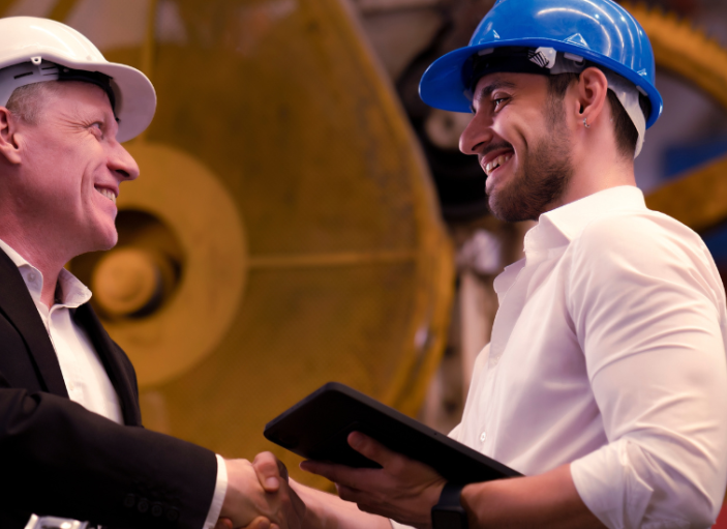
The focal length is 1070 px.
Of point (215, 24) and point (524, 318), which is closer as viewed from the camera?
point (524, 318)

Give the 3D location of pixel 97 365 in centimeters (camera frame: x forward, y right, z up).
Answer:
(200, -50, -19)

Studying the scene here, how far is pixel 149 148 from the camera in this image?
4.24m

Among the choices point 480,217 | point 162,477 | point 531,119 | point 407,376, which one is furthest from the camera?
point 480,217

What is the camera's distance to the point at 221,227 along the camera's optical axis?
4.19 metres

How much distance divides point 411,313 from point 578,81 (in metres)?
2.17

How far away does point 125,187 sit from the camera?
4.18 m

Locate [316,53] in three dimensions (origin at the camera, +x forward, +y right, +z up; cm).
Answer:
(429, -19, 84)

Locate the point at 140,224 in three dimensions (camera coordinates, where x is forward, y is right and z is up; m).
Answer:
(4.20, -0.88, 0.16)

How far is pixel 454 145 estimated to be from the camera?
5133 mm

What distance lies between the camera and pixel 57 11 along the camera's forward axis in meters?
4.34

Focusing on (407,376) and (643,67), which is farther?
(407,376)

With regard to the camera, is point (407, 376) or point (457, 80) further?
point (407, 376)

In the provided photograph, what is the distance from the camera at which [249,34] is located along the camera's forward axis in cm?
437

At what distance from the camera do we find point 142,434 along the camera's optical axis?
5.21 feet

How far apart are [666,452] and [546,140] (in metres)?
0.65

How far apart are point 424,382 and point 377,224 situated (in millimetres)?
629

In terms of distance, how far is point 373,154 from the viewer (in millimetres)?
4168

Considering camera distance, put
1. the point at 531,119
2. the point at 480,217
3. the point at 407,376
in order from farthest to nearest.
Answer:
the point at 480,217, the point at 407,376, the point at 531,119

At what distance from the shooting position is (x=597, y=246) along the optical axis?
168 centimetres

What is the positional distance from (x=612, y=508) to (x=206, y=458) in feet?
2.00

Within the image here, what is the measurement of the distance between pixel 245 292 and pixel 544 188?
2.35m

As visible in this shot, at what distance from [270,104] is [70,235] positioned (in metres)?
2.40
